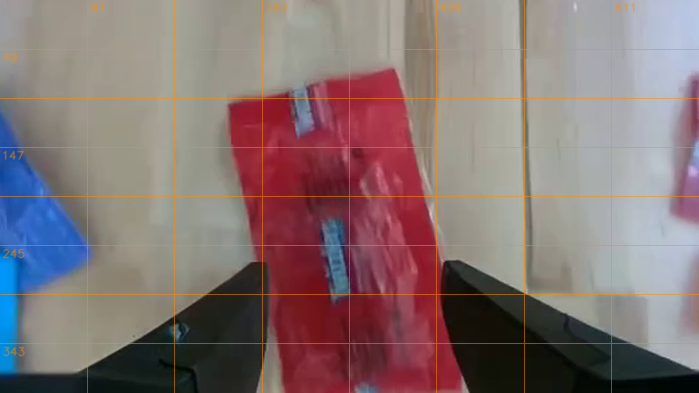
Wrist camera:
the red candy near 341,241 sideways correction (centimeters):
0.6 left
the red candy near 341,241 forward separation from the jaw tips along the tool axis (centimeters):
3.6
